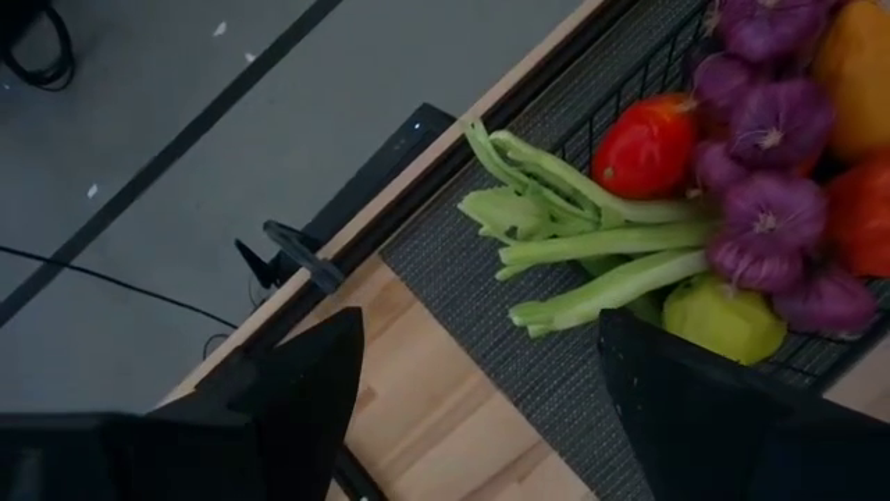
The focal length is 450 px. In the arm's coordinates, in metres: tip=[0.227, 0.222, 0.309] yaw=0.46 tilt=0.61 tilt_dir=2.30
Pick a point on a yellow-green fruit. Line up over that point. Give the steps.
Yellow-green fruit: pixel (721, 317)
Spot straight below the gripper: (525, 354)
Error right in the image: about 0.135 m
Error up in the image: about 0.022 m
Image right, in the arm's axes = (cos(yaw), sin(yaw)) = (cos(0.46), sin(0.46)) = (0.896, 0.444)
Image up, in the arm's axes = (-sin(yaw), cos(yaw)) = (-0.444, 0.896)
Move = error right * image right + error up * image up = 0.135 * (0.896, 0.444) + 0.022 * (-0.444, 0.896) = (0.111, 0.080) m
Goal = tip + move = (0.227, 0.222) + (0.111, 0.080) = (0.338, 0.302) m
Distance to move = sqrt(0.111^2 + 0.080^2) = 0.137 m
Lined up before moving (within 0.02 m)? 0.137 >= 0.02, so no
